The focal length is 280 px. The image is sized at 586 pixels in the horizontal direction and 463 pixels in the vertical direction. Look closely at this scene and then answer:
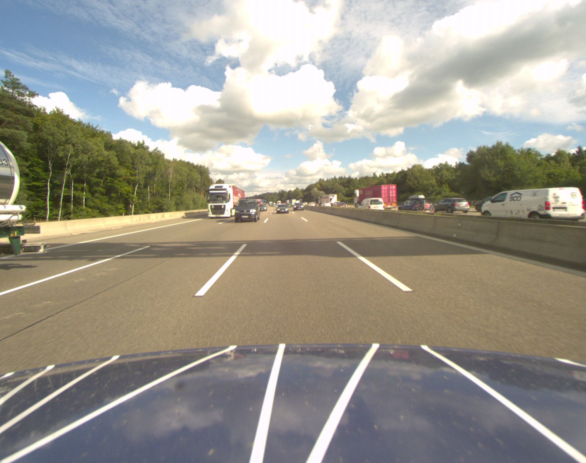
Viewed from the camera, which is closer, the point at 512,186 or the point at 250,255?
the point at 250,255

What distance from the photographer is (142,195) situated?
6645cm

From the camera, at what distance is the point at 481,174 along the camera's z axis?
165 ft

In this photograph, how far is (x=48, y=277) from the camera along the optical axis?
22.1 feet

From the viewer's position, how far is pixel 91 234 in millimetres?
16626

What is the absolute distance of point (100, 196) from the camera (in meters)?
49.3

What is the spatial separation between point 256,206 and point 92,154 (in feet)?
112

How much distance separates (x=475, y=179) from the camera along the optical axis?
161 feet

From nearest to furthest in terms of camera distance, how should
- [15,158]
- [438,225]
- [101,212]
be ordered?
[15,158] → [438,225] → [101,212]

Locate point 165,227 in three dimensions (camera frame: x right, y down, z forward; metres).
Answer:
(-9.76, -0.37, 20.89)

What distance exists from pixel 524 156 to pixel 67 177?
7374 cm

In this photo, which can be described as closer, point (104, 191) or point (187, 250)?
point (187, 250)

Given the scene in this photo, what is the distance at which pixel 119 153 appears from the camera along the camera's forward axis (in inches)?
1958

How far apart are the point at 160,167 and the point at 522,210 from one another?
75.4 metres

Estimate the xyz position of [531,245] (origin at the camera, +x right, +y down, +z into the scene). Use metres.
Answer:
(6.19, 0.33, 7.52)

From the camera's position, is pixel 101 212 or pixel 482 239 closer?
pixel 482 239

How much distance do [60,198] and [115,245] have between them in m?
46.7

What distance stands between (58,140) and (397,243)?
159 ft

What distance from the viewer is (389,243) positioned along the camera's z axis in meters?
10.7

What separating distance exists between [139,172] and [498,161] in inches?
2954

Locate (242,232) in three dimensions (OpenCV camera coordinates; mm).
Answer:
(-2966, -9, 16231)

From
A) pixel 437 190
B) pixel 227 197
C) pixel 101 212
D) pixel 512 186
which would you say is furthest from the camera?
pixel 437 190

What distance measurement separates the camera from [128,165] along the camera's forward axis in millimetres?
54176
